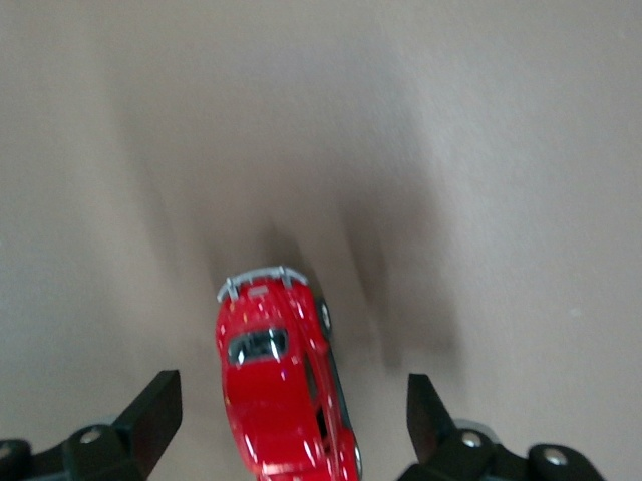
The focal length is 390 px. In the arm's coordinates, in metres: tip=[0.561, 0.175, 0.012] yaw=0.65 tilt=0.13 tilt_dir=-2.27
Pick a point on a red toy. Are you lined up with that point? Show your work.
Red toy: pixel (286, 410)
Where the gripper would land: (298, 383)
Offset right in the picture ≈ -0.001 m
Offset up in the picture ≈ 0.002 m
Picture right, in the arm's axes = (cos(yaw), sin(yaw)) = (cos(0.65), sin(0.65)) = (0.796, 0.605)
Picture up, in the arm's axes = (-sin(yaw), cos(yaw)) = (-0.605, 0.796)
Move = offset right × picture right + offset up × picture up = -0.001 × (0.796, 0.605) + 0.002 × (-0.605, 0.796) = (-0.002, 0.001) m
Target = tip + move = (0.561, 0.175) + (-0.002, 0.001) = (0.559, 0.176) m
Distance to move = √((-0.002)² + 0.001²) = 0.002 m
Lined up (within 0.02 m)? 0.002 < 0.02, so yes
